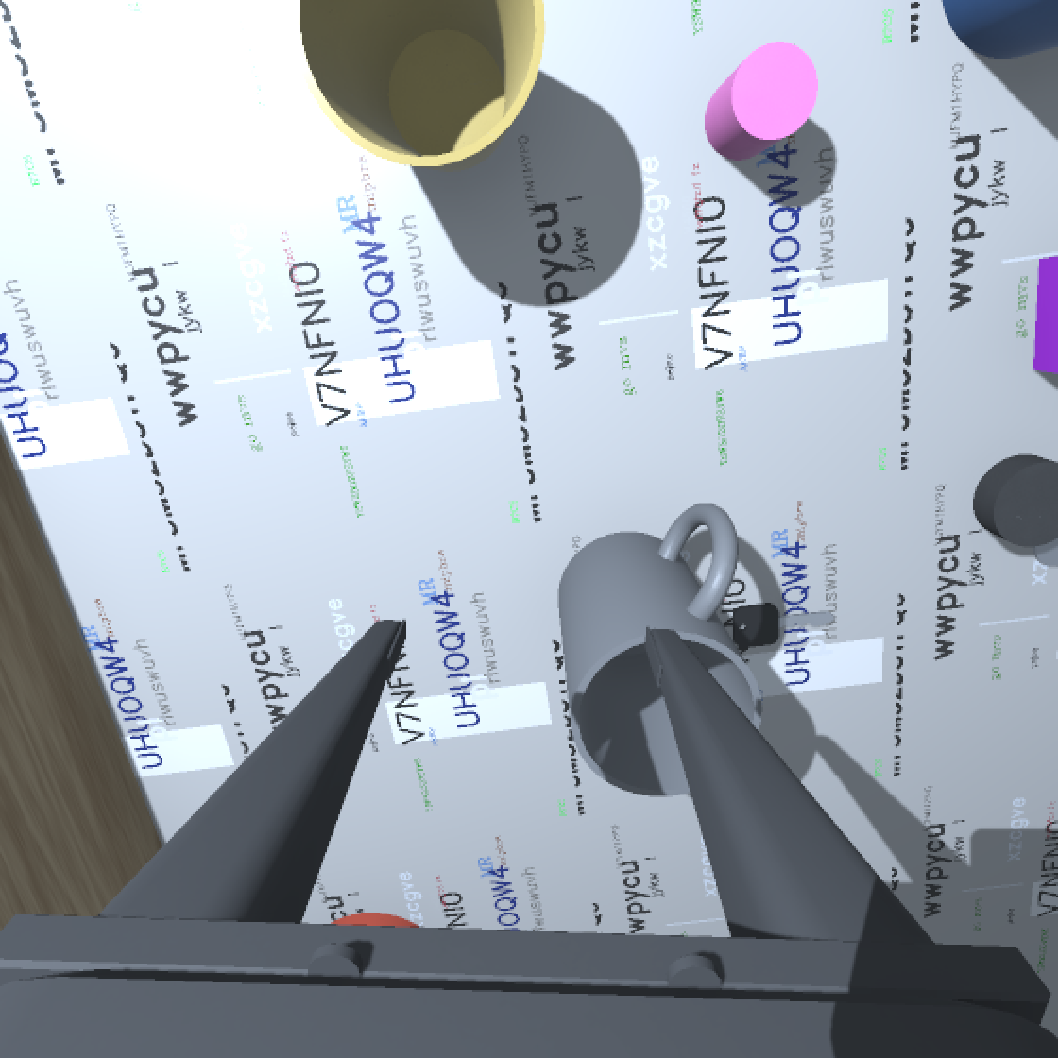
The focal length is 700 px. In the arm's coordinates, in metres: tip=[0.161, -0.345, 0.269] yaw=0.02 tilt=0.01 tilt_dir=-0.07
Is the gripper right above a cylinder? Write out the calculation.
Cylinder: pixel (762, 101)
Spot straight below the gripper: (526, 448)
Error right in the picture ≈ 0.085 m
Error up in the picture ≈ 0.145 m
Picture right, in the arm's axes = (cos(yaw), sin(yaw)) = (cos(0.02), sin(0.02)) = (1.000, 0.020)
Picture up, in the arm's axes = (-sin(yaw), cos(yaw)) = (-0.020, 1.000)
Move = error right × picture right + error up × picture up = 0.085 × (1.000, 0.020) + 0.145 × (-0.020, 1.000) = (0.082, 0.147) m
Goal = tip + move = (0.161, -0.345) + (0.082, 0.147) = (0.243, -0.198) m
Distance to move = √(0.082² + 0.147²) = 0.168 m
Lined up (within 0.02 m)? 0.168 ≥ 0.02, so no
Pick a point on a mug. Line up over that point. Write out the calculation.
Mug: pixel (616, 616)
Spot straight below the gripper: (526, 448)
Error right in the picture ≈ 0.038 m
Error up in the picture ≈ -0.047 m
Picture right, in the arm's axes = (cos(yaw), sin(yaw)) = (cos(0.02), sin(0.02)) = (1.000, 0.020)
Picture up, in the arm's axes = (-sin(yaw), cos(yaw)) = (-0.020, 1.000)
Move = error right × picture right + error up × picture up = 0.038 × (1.000, 0.020) + (-0.047) × (-0.020, 1.000) = (0.039, -0.046) m
Goal = tip + move = (0.161, -0.345) + (0.039, -0.046) = (0.200, -0.391) m
Distance to move = √(0.039² + (-0.046)²) = 0.060 m
Lined up already (within 0.02 m)? 0.060 ≥ 0.02, so no
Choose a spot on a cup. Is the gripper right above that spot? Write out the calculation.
Cup: pixel (420, 72)
Spot straight below the gripper: (526, 448)
Error right in the picture ≈ -0.050 m
Error up in the picture ≈ 0.160 m
Picture right, in the arm's axes = (cos(yaw), sin(yaw)) = (cos(0.02), sin(0.02)) = (1.000, 0.020)
Picture up, in the arm's axes = (-sin(yaw), cos(yaw)) = (-0.020, 1.000)
Move = error right × picture right + error up × picture up = -0.050 × (1.000, 0.020) + 0.160 × (-0.020, 1.000) = (-0.053, 0.159) m
Goal = tip + move = (0.161, -0.345) + (-0.053, 0.159) = (0.108, -0.186) m
Distance to move = √((-0.053)² + 0.159²) = 0.168 m
Lined up (within 0.02 m)? 0.168 ≥ 0.02, so no
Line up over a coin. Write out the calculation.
Coin: pixel (1047, 552)
Spot straight below the gripper: (526, 448)
Error right in the picture ≈ 0.275 m
Error up in the picture ≈ -0.046 m
Picture right, in the arm's axes = (cos(yaw), sin(yaw)) = (cos(0.02), sin(0.02)) = (1.000, 0.020)
Picture up, in the arm's axes = (-sin(yaw), cos(yaw)) = (-0.020, 1.000)
Move = error right × picture right + error up × picture up = 0.275 × (1.000, 0.020) + (-0.046) × (-0.020, 1.000) = (0.276, -0.041) m
Goal = tip + move = (0.161, -0.345) + (0.276, -0.041) = (0.437, -0.386) m
Distance to move = √(0.276² + (-0.041)²) = 0.279 m
Lined up already (within 0.02 m)? 0.279 ≥ 0.02, so no
